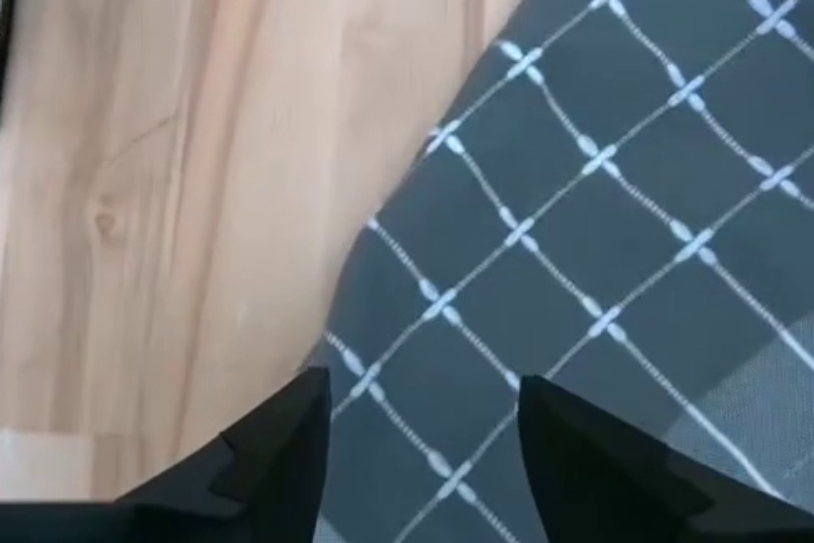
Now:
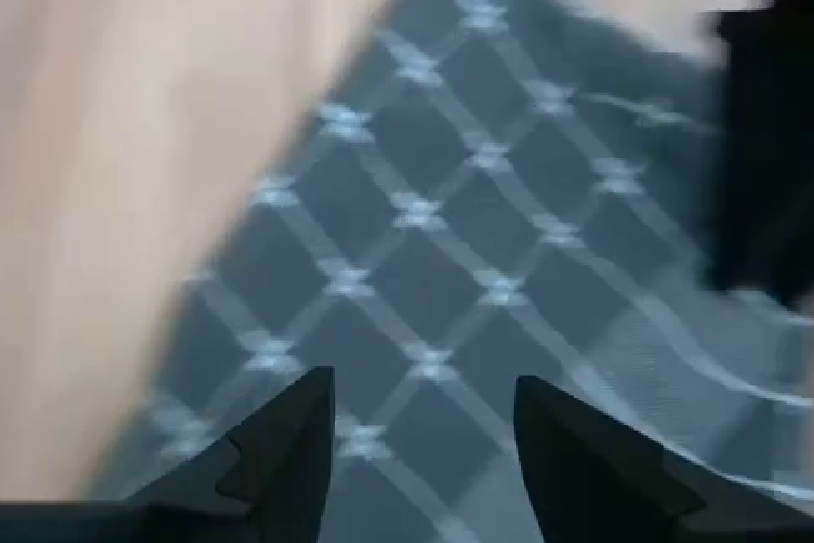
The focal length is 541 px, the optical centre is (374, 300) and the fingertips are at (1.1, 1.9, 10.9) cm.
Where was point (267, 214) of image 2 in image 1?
[434, 162]
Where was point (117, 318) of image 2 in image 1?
[291, 263]
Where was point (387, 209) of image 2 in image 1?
[576, 155]
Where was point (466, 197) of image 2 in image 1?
[653, 143]
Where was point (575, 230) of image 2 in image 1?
[787, 174]
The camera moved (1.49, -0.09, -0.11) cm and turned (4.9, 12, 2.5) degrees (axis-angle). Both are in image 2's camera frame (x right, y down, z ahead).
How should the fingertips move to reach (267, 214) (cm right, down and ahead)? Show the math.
Same point in image 1: (434, 162)
Lens distortion: small
Corrected for the turn = (434, 162) rotated by (-4.9, -12, -2.5) degrees = (315, 211)
Shift in x = 315 - 267 = 48 px
Pixels from centre = 315 - 374 = -59 px
Depth = (focal length * move right - pixels from centre * move ahead) / shift = (541 * 1.49 - (-59) * (-0.11)) / 48 = (806.09 - 6.49) / 48 = 799.6 / 48 = 16.7 cm
Right of the camera = (x - centre x) * depth / focal length = (267 - 374) * 16.7 / 541 = -3.3 cm
Down from the camera = (y - centre y) * depth / focal length = (214 - 300) * 16.7 / 541 = -2.7 cm
From the fingertips = (right, down, depth) - fingertips = (-3.3, -2.7, 16.7) - (1.1, 1.9, 10.9) = (-4.4, -4.6, 5.8) cm
Would closing now pinch that exact spot? no
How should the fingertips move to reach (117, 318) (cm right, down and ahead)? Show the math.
Same point in image 1: (291, 263)
Lens distortion: small
Corrected for the turn = (291, 263) rotated by (-4.9, -12, -2.5) degrees = (169, 315)
Shift in x = 169 - 117 = 52 px
Pixels from centre = 169 - 374 = -205 px
Depth = (focal length * move right - pixels from centre * move ahead) / shift = (541 * 1.49 - (-205) * (-0.11)) / 52 = (806.09 - 22.55) / 52 = 783.54 / 52 = 15.1 cm
Right of the camera = (x - centre x) * depth / focal length = (117 - 374) * 15.1 / 541 = -7.2 cm
Down from the camera = (y - centre y) * depth / focal length = (318 - 300) * 15.1 / 541 = 0.5 cm
From the fingertips = (right, down, depth) - fingertips = (-7.2, 0.5, 15.1) - (1.1, 1.9, 10.9) = (-8.3, -1.4, 4.2) cm
Would closing now pinch that exact spot? no
